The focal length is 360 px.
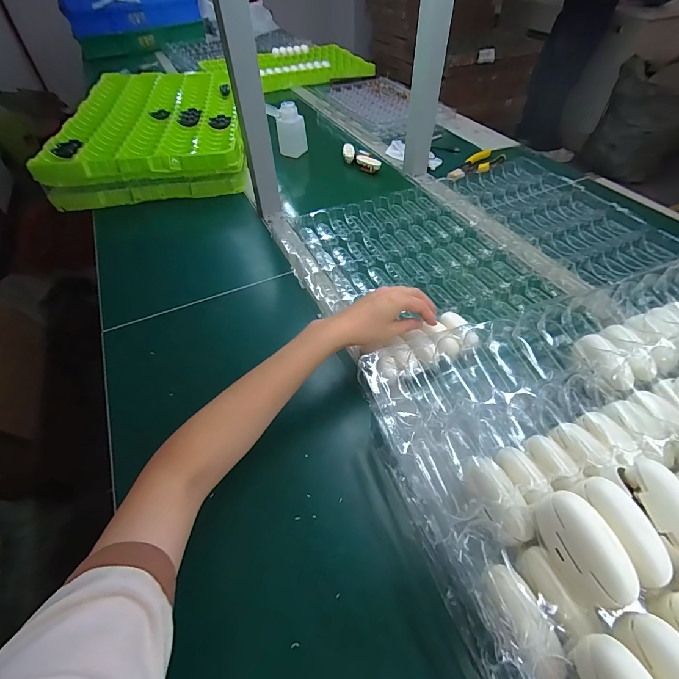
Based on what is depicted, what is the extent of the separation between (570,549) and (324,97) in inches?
48.34

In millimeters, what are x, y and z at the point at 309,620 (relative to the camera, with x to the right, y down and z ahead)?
(-25, 234, 299)

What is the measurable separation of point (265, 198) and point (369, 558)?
603 mm

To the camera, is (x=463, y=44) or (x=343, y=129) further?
(x=463, y=44)

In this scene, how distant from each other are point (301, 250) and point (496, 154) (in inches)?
22.27

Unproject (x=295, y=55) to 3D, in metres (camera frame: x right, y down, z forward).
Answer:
(-0.180, -1.175, 1.485)

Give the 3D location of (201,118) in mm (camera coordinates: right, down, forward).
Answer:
(-334, -536, 873)

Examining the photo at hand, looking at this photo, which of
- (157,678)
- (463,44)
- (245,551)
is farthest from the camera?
(463,44)

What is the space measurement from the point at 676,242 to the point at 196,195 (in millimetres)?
886

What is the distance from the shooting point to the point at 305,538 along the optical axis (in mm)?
338

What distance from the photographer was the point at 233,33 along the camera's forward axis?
493 millimetres

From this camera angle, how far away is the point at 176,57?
1.534m

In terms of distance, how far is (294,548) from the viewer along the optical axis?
13.04 inches

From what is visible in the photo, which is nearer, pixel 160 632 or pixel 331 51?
pixel 160 632

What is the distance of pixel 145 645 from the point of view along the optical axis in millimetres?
193

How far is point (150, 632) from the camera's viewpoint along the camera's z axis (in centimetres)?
20.0

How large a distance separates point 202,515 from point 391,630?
0.185 m

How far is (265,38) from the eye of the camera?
1.671m

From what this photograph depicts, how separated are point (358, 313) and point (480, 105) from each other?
2462 millimetres

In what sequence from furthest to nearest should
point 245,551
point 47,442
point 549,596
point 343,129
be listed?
1. point 343,129
2. point 47,442
3. point 245,551
4. point 549,596

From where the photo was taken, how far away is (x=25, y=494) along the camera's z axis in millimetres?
865

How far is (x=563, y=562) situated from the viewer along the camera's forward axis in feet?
0.810

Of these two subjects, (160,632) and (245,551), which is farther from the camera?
(245,551)
